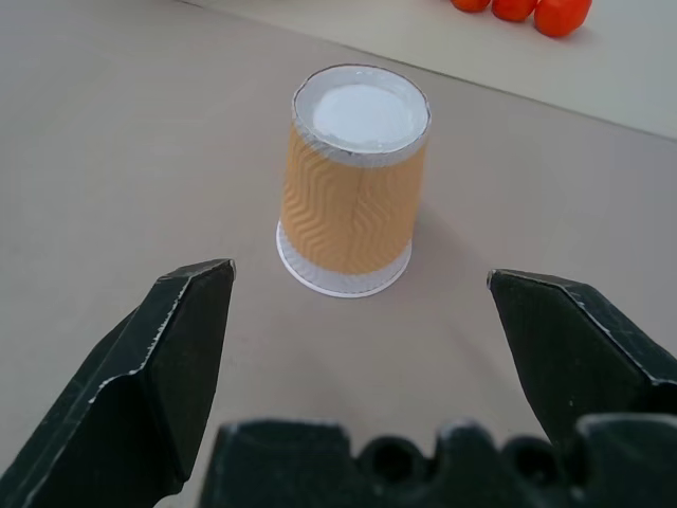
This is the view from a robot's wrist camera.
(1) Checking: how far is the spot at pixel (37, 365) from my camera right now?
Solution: 0.172 m
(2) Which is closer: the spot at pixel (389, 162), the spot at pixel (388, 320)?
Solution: The spot at pixel (389, 162)
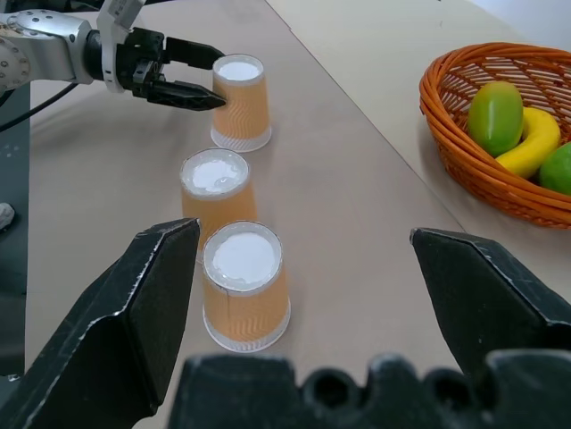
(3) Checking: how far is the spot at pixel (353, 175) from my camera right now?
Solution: 0.388 m
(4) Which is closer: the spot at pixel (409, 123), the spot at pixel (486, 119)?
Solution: The spot at pixel (486, 119)
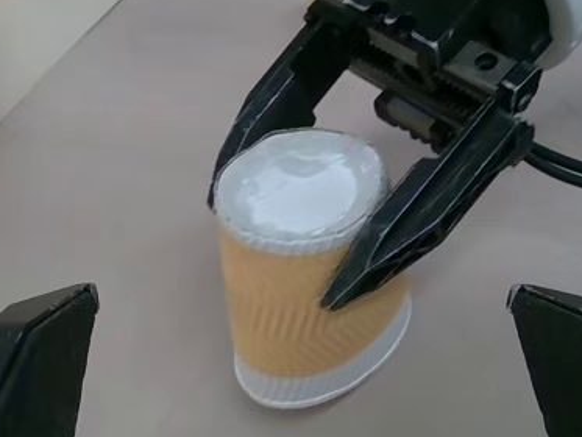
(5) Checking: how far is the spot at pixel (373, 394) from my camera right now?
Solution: 0.251 m
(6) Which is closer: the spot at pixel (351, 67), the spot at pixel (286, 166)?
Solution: The spot at pixel (286, 166)
